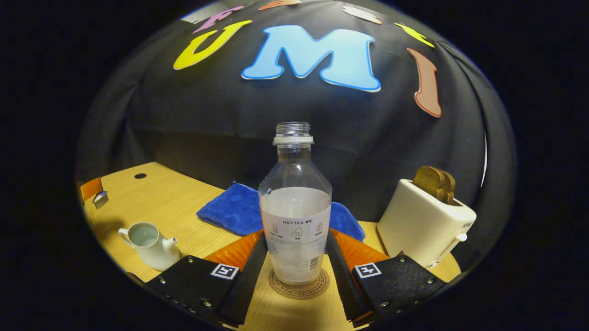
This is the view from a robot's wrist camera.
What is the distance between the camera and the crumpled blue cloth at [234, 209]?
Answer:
25.8 cm.
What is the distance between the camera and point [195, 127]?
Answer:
34.2 cm.
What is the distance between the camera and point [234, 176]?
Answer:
36.5 cm.
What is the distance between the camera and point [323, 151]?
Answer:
31.5 cm.
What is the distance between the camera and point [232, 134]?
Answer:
33.3 cm.
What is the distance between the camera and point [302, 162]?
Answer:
11.0 cm.
